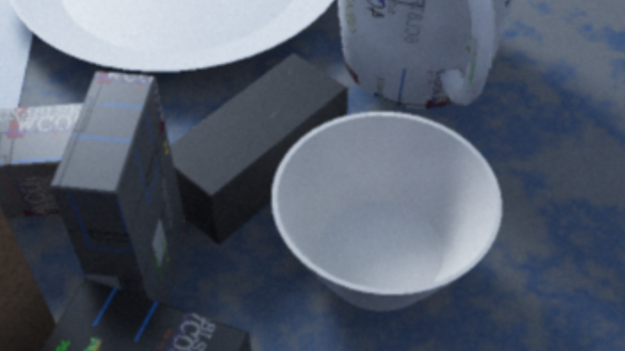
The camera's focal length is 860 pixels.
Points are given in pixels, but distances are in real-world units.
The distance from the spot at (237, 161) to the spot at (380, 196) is 7cm.
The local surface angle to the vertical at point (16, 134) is 90 deg.
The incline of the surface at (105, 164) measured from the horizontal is 0 deg.
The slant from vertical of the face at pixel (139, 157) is 0 deg.
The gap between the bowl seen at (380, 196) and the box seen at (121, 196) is 4cm.
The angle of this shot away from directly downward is 39 deg.
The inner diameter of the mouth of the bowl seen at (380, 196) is 9cm.
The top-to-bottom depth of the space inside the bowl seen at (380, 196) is 4cm.
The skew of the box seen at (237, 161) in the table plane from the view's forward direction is 43 deg.
